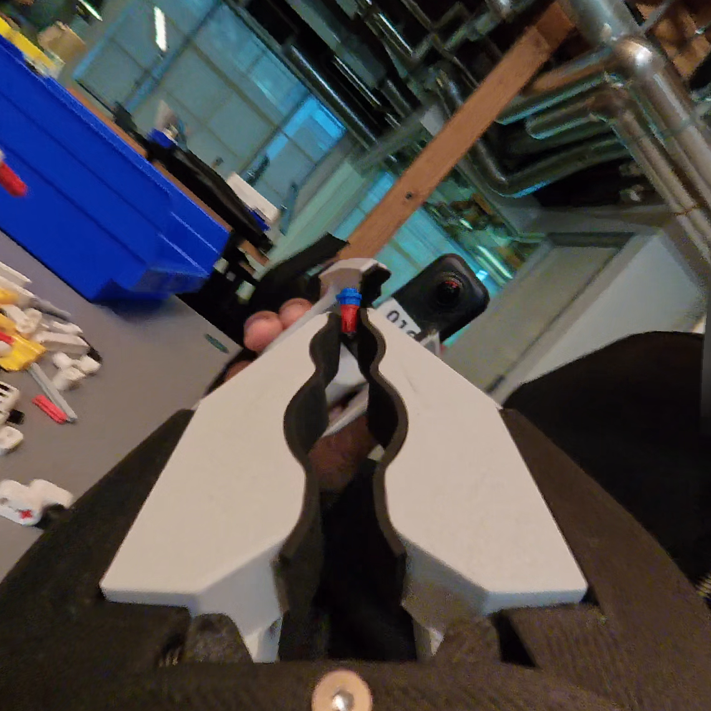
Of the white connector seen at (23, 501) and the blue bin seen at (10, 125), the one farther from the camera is the blue bin.
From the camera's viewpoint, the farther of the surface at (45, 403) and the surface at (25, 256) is the surface at (25, 256).
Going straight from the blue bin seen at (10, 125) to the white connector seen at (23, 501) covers 30.7 cm.
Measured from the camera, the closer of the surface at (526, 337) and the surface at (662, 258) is the surface at (662, 258).
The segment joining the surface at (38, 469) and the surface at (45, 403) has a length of 4.3 cm.
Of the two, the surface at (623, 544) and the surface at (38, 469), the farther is the surface at (38, 469).
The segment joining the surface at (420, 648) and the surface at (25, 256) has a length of 36.0 cm.
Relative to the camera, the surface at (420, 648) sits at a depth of 23.7 cm.
